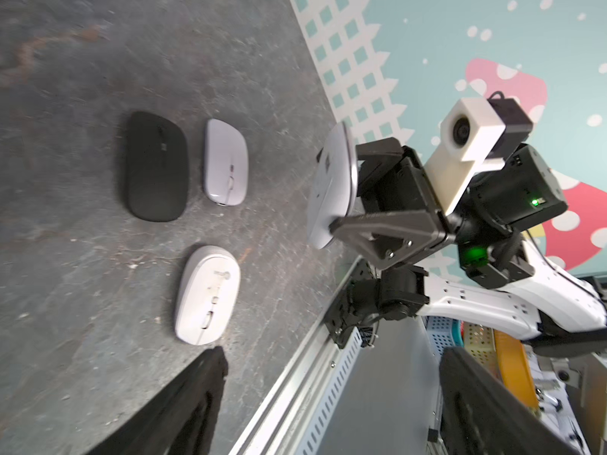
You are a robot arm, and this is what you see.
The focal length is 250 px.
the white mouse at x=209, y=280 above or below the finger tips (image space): above
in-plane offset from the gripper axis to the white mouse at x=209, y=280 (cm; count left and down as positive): (+12.6, +8.7)
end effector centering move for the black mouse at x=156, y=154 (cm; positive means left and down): (+17.5, -2.8)
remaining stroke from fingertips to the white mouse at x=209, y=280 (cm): 15.2
